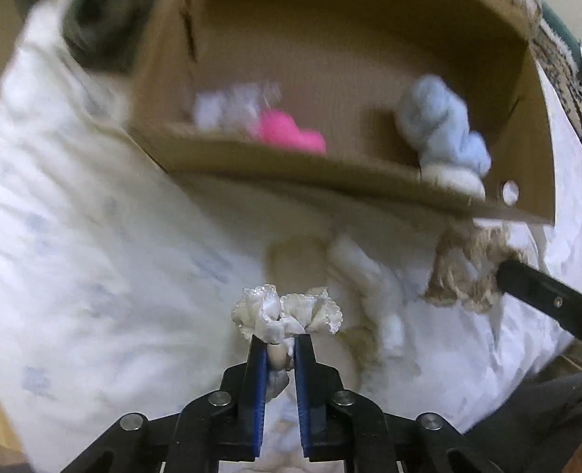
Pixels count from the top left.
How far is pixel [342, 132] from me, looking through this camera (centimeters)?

21.2

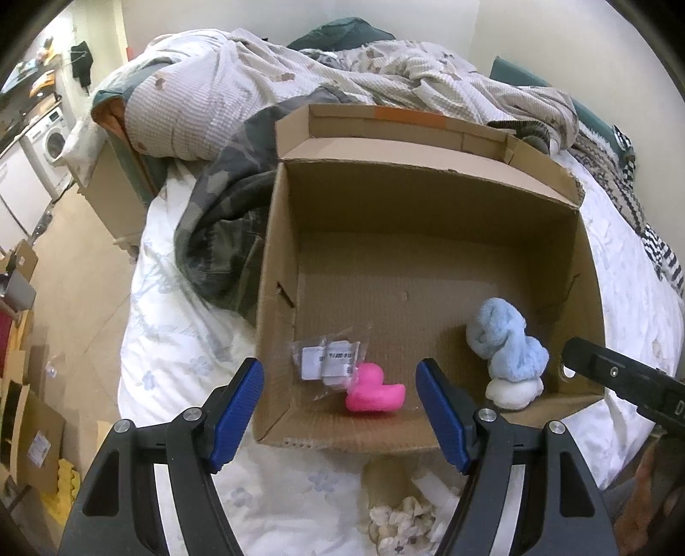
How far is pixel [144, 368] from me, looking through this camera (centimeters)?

21.6

